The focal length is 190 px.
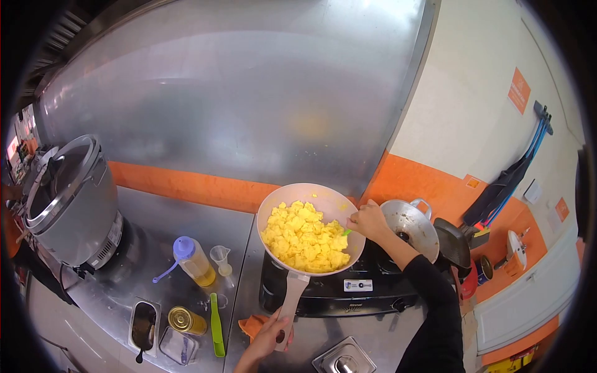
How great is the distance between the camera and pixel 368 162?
0.735 meters

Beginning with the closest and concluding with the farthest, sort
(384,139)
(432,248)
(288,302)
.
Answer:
(288,302), (432,248), (384,139)

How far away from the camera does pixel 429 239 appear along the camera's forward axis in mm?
573

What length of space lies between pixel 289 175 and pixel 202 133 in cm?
41.2

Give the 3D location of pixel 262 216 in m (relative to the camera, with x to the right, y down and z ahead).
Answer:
(-0.102, 0.066, 0.534)

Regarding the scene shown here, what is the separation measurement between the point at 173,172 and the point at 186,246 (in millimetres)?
614

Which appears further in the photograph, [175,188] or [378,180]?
[175,188]

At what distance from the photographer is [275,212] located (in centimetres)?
58.2

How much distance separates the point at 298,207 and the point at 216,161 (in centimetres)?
43.6

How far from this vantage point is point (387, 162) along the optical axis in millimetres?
633

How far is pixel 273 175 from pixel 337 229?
407mm

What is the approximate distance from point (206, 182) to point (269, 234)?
1.777ft

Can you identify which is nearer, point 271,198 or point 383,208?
point 271,198

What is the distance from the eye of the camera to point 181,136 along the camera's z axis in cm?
67.5

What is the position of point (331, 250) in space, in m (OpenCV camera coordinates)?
(0.088, 0.153, 0.496)

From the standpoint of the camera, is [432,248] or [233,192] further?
[233,192]

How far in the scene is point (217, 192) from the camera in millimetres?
914

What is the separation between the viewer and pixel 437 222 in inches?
27.97

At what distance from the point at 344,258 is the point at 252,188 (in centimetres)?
56.2

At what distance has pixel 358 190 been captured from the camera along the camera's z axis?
84.9 centimetres

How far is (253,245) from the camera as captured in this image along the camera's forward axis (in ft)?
2.236

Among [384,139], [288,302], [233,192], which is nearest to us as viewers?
[288,302]

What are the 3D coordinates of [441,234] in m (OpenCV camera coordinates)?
(0.662, 0.190, 0.696)
